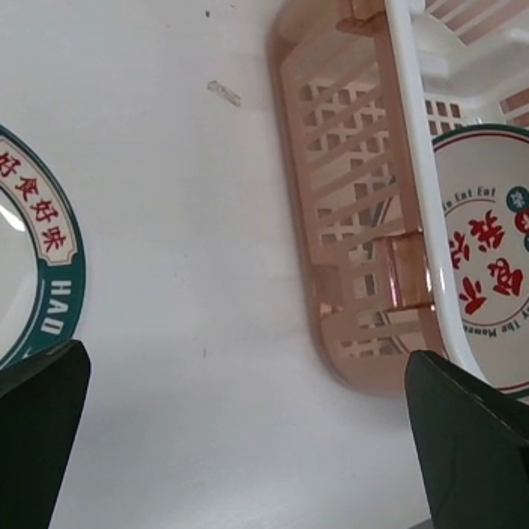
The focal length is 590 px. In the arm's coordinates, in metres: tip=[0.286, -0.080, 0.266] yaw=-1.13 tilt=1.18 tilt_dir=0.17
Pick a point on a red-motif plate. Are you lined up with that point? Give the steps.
Red-motif plate: pixel (516, 256)
Going straight down, the gripper lands at: (32, 391)
Error right in the image ≈ 0.289 m
Error up in the image ≈ 0.100 m
Image right, in the arm's axes = (cos(yaw), sin(yaw)) = (cos(-1.13), sin(-1.13)) = (0.427, -0.904)
Image up, in the arm's axes = (-sin(yaw), cos(yaw)) = (0.904, 0.427)
Move = error right × image right + error up × image up = 0.289 × (0.427, -0.904) + 0.100 × (0.904, 0.427) = (0.214, -0.219) m
New position = tip + move = (0.286, -0.080) + (0.214, -0.219) = (0.500, -0.299) m
Length of the move = √(0.214² + (-0.219)²) = 0.306 m
Lined up (within 0.02 m)? 0.306 ≥ 0.02, so no
